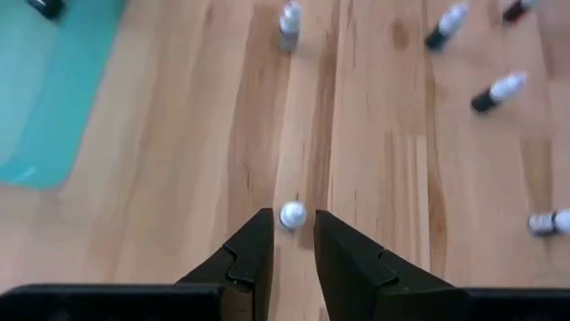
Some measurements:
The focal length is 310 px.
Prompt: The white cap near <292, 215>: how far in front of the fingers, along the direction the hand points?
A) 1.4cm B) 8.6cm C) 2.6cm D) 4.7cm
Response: B)

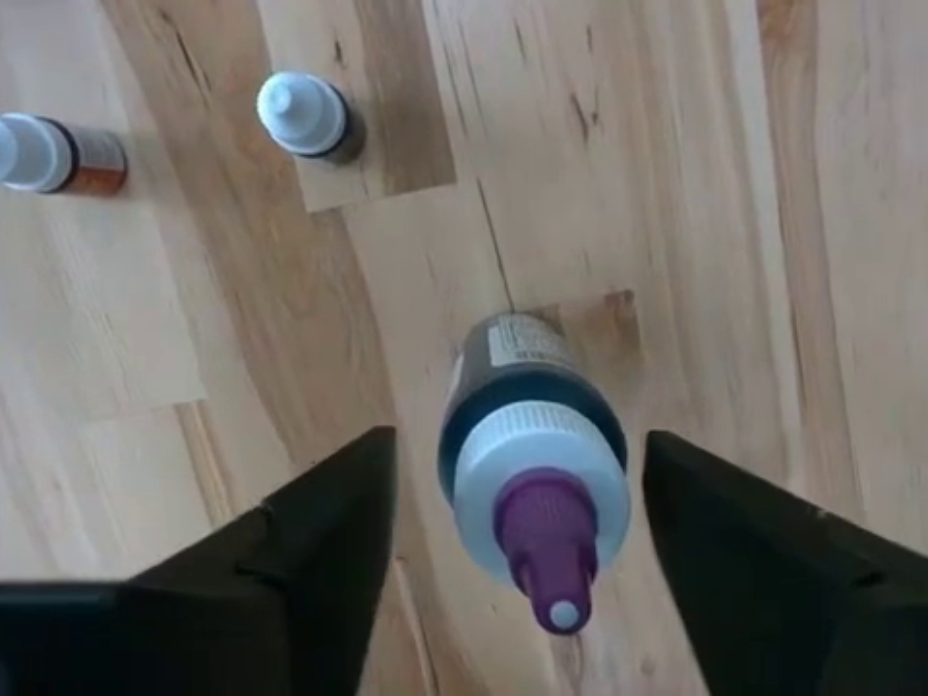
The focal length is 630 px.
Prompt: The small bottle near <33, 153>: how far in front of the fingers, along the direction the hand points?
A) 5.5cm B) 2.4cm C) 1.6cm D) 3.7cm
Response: A)

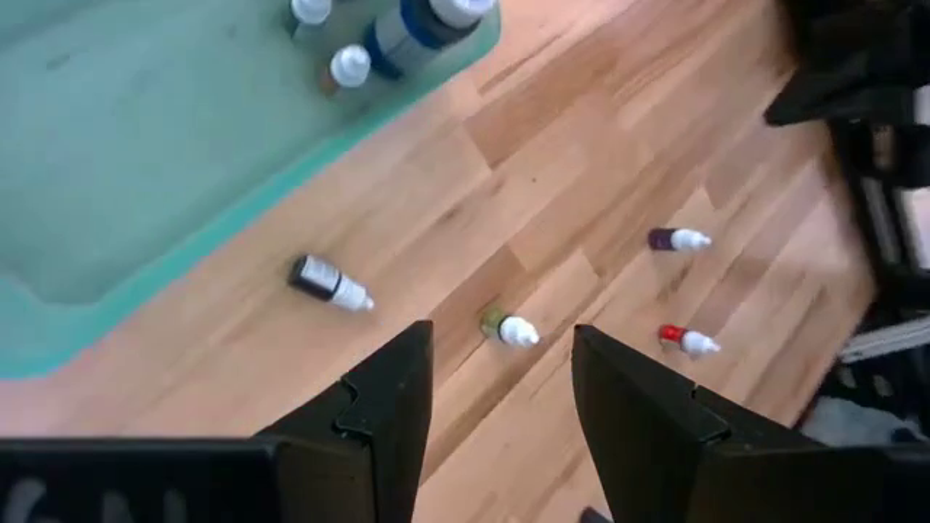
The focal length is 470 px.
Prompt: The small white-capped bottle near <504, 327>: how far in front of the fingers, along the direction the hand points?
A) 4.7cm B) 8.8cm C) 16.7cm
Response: C)

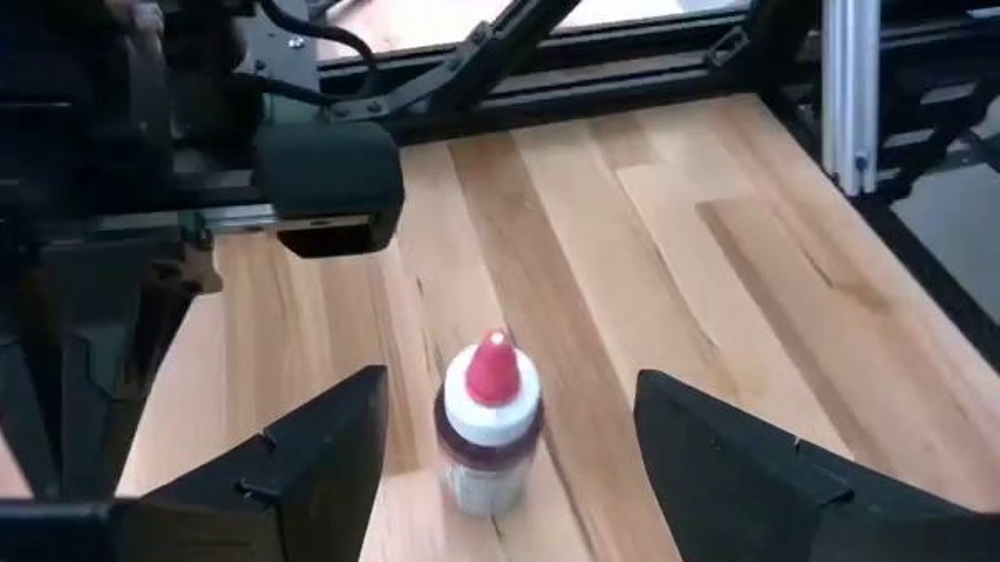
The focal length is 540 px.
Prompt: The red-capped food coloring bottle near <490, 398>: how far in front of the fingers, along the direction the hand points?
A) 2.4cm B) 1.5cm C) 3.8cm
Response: C)

